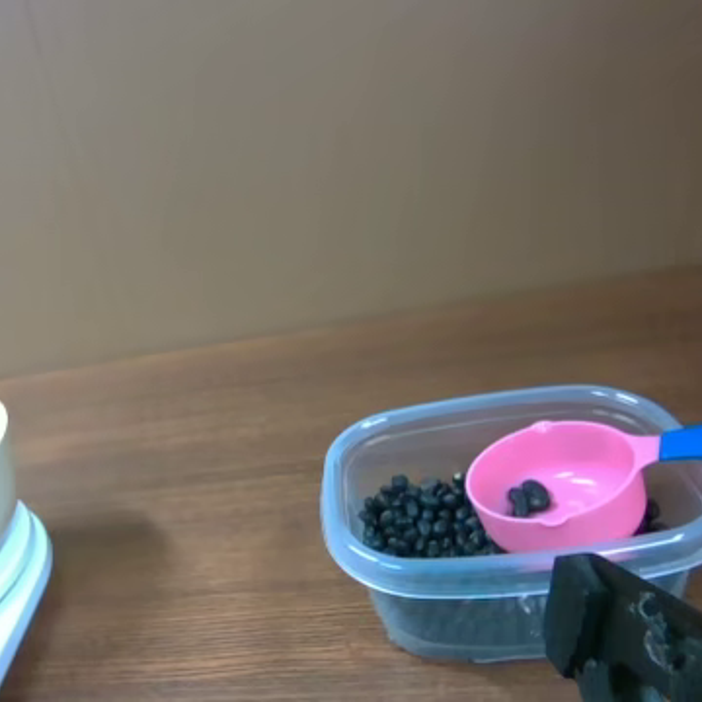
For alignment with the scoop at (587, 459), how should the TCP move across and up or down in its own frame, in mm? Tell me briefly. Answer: You'd move 156 millimetres to the right and 101 millimetres down.
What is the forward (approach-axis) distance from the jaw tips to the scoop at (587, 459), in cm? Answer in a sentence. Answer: Along the gripper's pointing direction, the scoop at (587, 459) lies ahead of the fingertips by 18.2 centimetres.
